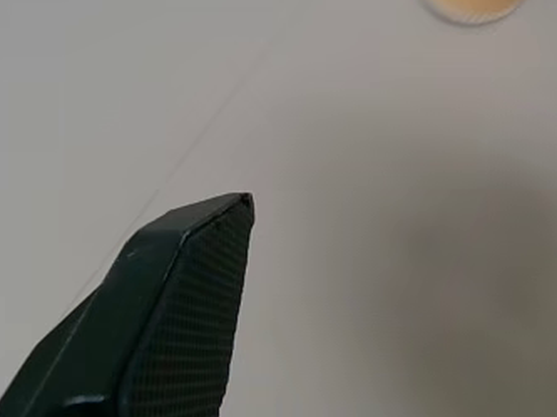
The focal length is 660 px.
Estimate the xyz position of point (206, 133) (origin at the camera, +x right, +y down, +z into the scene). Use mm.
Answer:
(-36, -40, 354)

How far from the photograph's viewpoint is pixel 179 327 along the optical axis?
0.075 meters

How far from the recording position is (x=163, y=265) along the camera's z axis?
7.6 centimetres

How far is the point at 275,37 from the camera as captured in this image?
369mm

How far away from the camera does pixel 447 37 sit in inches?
12.82

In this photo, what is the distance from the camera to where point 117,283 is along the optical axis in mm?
75

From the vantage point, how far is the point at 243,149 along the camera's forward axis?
339 millimetres

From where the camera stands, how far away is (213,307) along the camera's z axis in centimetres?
8.6

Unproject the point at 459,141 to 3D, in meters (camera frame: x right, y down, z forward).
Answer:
(0.083, -0.031, 0.295)

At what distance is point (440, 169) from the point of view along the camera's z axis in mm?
291

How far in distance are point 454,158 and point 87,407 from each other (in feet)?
0.824

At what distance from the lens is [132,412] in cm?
6.6

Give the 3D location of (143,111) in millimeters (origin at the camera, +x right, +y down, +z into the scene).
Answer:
(-74, -54, 378)
